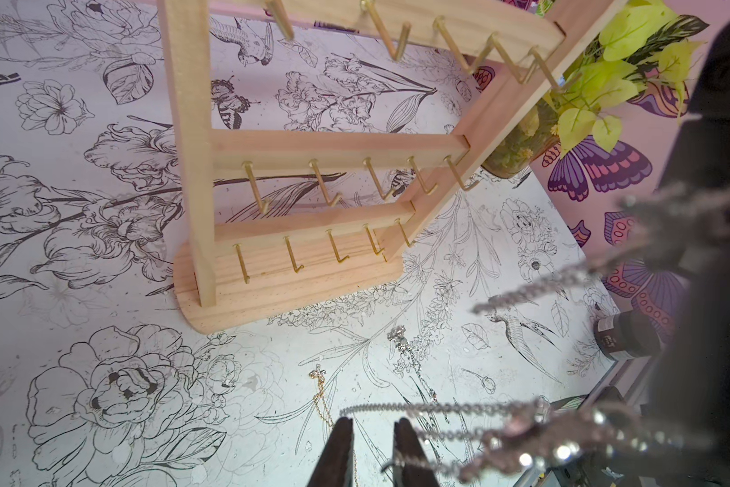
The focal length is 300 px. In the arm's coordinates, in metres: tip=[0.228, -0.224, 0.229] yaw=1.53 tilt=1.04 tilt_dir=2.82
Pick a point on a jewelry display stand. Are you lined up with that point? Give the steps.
Jewelry display stand: at (193, 139)
Where the gripper would land if lowered vertically: (272, 440)
Error right in the picture ≈ -0.079 m
Error up in the picture ≈ 0.108 m
Picture right, in the arm's axes = (cos(yaw), sin(yaw)) = (cos(1.53), sin(1.53)) = (0.041, 0.999)
Picture up, in the arm's axes = (-sin(yaw), cos(yaw)) = (-0.999, 0.041)
Move = error right * picture right + error up * picture up = -0.079 * (0.041, 0.999) + 0.108 * (-0.999, 0.041) = (-0.111, -0.074) m
Goal = tip + move = (0.228, -0.224) + (-0.111, -0.074) = (0.117, -0.298) m
Length of the move = sqrt((-0.111)^2 + (-0.074)^2) = 0.133 m
Lined up (within 0.02 m)? 0.133 >= 0.02, so no
